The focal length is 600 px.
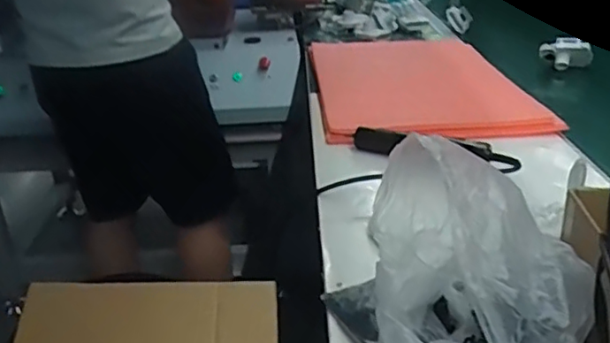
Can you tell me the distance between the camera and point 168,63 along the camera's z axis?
4.148 feet

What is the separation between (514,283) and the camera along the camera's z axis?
15.60 inches

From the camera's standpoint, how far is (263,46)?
1.563m

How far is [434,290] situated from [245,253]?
3.944 ft

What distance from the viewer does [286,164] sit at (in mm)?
1584

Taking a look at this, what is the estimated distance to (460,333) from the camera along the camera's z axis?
50.9 cm

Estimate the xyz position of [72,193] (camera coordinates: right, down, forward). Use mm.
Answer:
(-790, 73, 2033)

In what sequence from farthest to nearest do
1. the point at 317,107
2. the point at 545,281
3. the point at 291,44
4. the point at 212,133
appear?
the point at 291,44, the point at 212,133, the point at 317,107, the point at 545,281

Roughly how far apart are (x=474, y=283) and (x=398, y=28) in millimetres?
1229

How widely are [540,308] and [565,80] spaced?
944 mm

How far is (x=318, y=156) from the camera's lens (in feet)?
2.999

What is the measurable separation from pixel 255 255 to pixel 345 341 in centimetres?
116.0

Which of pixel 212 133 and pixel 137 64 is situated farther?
pixel 212 133

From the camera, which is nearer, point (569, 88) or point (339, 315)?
point (339, 315)

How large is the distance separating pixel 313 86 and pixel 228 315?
0.622 m

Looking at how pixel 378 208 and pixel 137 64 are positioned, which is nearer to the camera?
pixel 378 208

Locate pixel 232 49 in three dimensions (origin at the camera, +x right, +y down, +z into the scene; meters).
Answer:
(-0.186, -0.317, 1.550)

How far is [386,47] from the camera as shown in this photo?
1342 mm

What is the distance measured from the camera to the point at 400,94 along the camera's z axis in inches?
42.43

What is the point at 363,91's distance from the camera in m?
1.097

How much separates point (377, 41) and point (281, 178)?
44.3 cm

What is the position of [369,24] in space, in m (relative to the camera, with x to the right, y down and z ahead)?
(0.160, -0.362, 1.475)

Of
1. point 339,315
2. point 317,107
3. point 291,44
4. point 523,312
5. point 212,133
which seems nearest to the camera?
point 523,312
